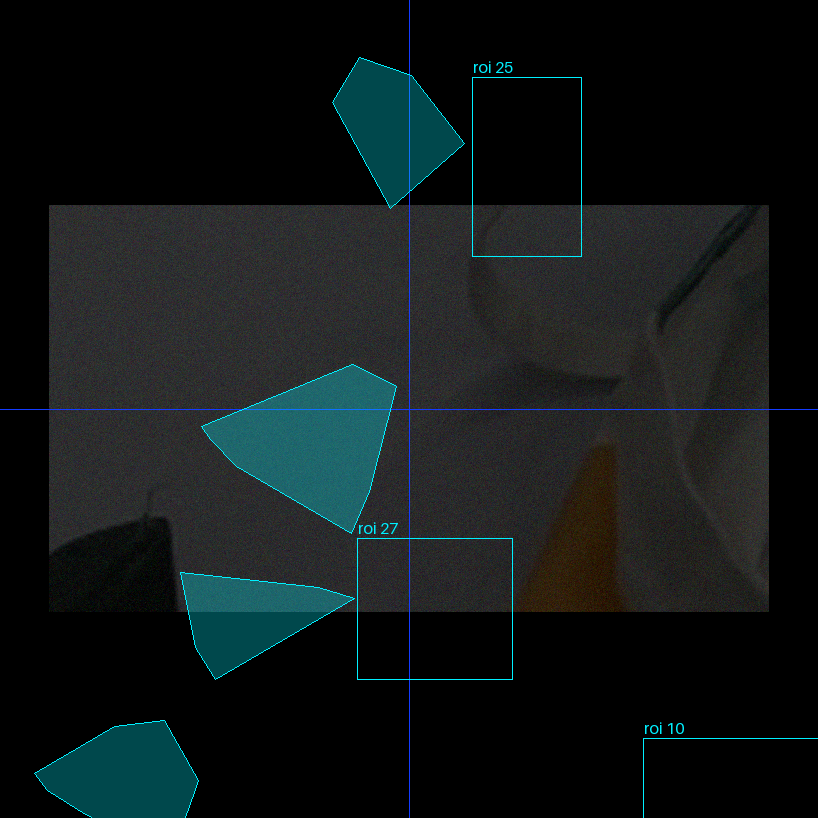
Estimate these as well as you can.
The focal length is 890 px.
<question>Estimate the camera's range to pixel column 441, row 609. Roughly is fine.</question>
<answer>26 centimeters</answer>
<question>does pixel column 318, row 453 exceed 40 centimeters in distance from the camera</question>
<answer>no</answer>
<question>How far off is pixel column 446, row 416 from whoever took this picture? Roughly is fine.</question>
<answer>31 centimeters</answer>
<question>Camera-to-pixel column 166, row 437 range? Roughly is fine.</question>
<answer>31 centimeters</answer>
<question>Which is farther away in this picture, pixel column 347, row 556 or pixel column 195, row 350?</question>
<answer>pixel column 195, row 350</answer>
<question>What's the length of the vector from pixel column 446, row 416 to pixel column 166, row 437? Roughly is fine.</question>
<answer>10 centimeters</answer>
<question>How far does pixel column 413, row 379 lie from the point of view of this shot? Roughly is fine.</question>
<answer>32 centimeters</answer>
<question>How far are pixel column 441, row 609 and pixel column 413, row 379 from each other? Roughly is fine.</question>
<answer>10 centimeters</answer>
